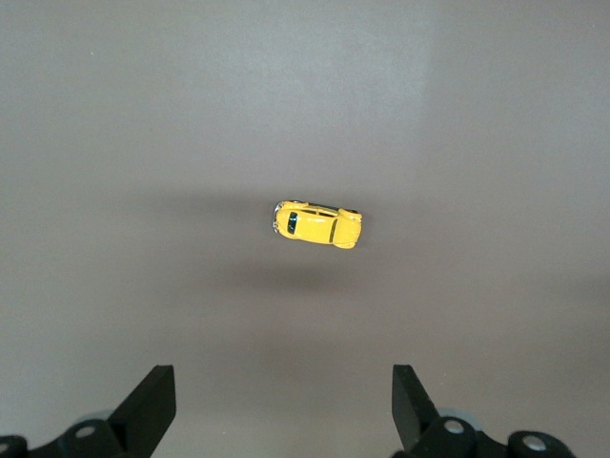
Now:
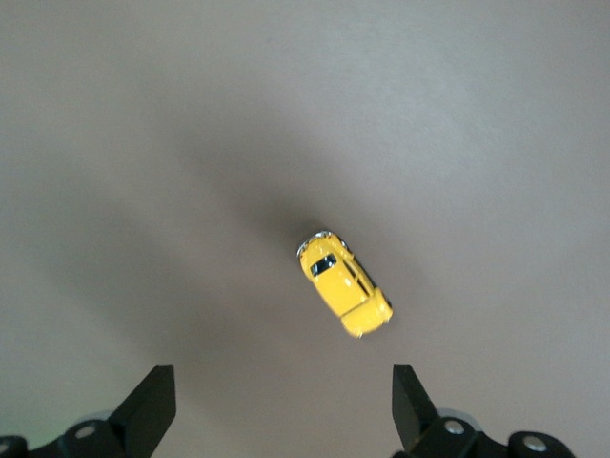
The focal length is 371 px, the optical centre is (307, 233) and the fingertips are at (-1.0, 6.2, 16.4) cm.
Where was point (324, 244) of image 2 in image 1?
[283, 211]
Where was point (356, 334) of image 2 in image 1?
[350, 246]
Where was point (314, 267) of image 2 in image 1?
[289, 228]
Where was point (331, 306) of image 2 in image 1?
[318, 242]
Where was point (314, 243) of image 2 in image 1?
[277, 215]
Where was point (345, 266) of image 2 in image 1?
[306, 212]
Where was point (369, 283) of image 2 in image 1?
[330, 210]
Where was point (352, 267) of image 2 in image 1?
[310, 209]
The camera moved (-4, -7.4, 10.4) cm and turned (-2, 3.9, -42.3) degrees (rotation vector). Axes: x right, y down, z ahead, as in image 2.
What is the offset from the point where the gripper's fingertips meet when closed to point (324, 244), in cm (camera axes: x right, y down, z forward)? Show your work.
In image 1: (283, 211)
Lens distortion: small
With the camera's turn undone = (283, 211) rotated by (2, -3.9, 42.3) degrees = (286, 180)
Disparity in y = 180 − 244 = -64 px
Pixels from centre = 180 − 233 = -53 px
Depth = (focal length × move down − pixels from centre × move ahead) / disparity = (371 × (-7.4) − (-53) × 10.4) / (-64) = (-2745.4 − (-551.2)) / (-64) = -2194.2 / (-64) = 34.3 cm
Right of the camera = (x − centre x) × depth / focal length = (324 − 307) × 34.3 / 371 = 1.6 cm
Down from the camera = (y − centre y) × depth / focal length = (244 − 233) × 34.3 / 371 = 1.0 cm
From the fingertips = (right, down, depth) − fingertips = (1.6, 1.0, 34.3) − (-1.0, 6.2, 16.4) = (2.6, -5.2, 17.9) cm
If I closed now, would that point be between the fingertips? no
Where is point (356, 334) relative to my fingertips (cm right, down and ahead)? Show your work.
In image 1: (350, 246)
Lens distortion: small
With the camera's turn undone = (350, 246) rotated by (2, -3.9, 42.3) degrees = (311, 251)
Disparity in y = 251 − 334 = -83 px
Pixels from centre = 251 − 233 = 18 px
Depth = (focal length × move down − pixels from centre × move ahead) / disparity = (371 × (-7.4) − 18 × 10.4) / (-83) = (-2745.4 − 187.2) / (-83) = -2932.6 / (-83) = 35.3 cm
Right of the camera = (x − centre x) × depth / focal length = (356 − 307) × 35.3 / 371 = 4.7 cm
Down from the camera = (y − centre y) × depth / focal length = (334 − 233) × 35.3 / 371 = 9.6 cm
From the fingertips = (right, down, depth) − fingertips = (4.7, 9.6, 35.3) − (-1.0, 6.2, 16.4) = (5.7, 3.4, 18.9) cm
If I closed now, would that point be between the fingertips? no
